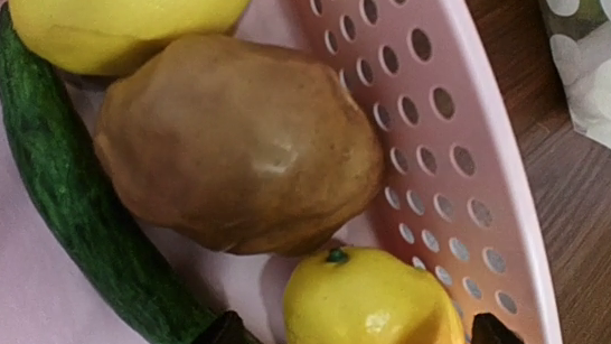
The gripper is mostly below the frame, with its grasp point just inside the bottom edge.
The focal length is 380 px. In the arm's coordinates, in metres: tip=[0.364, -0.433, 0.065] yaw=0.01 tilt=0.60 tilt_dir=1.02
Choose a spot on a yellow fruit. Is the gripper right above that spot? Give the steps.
Yellow fruit: pixel (373, 325)
Where the gripper would land: (358, 334)
Gap right in the image ≈ 0.004 m
Gap up in the image ≈ 0.003 m
Image right, in the arm's axes = (cos(yaw), sin(yaw)) = (cos(0.01), sin(0.01)) = (1.000, 0.010)
Image up, in the arm's axes = (-sin(yaw), cos(yaw)) = (-0.010, 1.000)
Move = gap right · image right + gap up · image up = 0.004 · (1.000, 0.010) + 0.003 · (-0.010, 1.000) = (0.004, 0.003) m
New position = tip + move = (0.364, -0.433) + (0.004, 0.003) = (0.368, -0.430) m
Distance to move = √(0.004² + 0.003²) = 0.005 m
Lined up (within 0.02 m)? 0.005 < 0.02, so yes
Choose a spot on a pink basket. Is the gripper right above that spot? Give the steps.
Pink basket: pixel (434, 83)
Where the gripper would land: (358, 334)
Gap right in the image ≈ 0.014 m
Gap up in the image ≈ 0.066 m
Image right, in the arm's axes = (cos(yaw), sin(yaw)) = (cos(0.01), sin(0.01)) = (1.000, 0.010)
Image up, in the arm's axes = (-sin(yaw), cos(yaw)) = (-0.010, 1.000)
Move = gap right · image right + gap up · image up = 0.014 · (1.000, 0.010) + 0.066 · (-0.010, 1.000) = (0.013, 0.066) m
New position = tip + move = (0.364, -0.433) + (0.013, 0.066) = (0.377, -0.367) m
Distance to move = √(0.013² + 0.066²) = 0.067 m
Lined up (within 0.02 m)? 0.067 ≥ 0.02, so no
